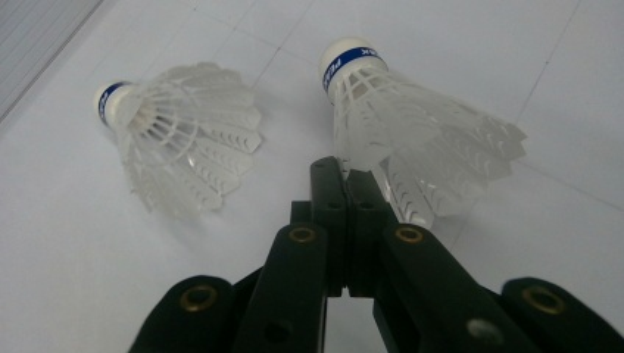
depth at the spot at pixel x=593, y=122 ... 14.1 cm.
the spot at pixel x=370, y=103 distance from viewpoint ... 10.8 cm.
the spot at pixel x=256, y=99 depth estimate ... 16.4 cm.
Euclidean the spot at pixel x=370, y=103–the spot at pixel x=256, y=99 ... 7.5 cm.
the spot at pixel x=133, y=90 depth ... 14.7 cm.
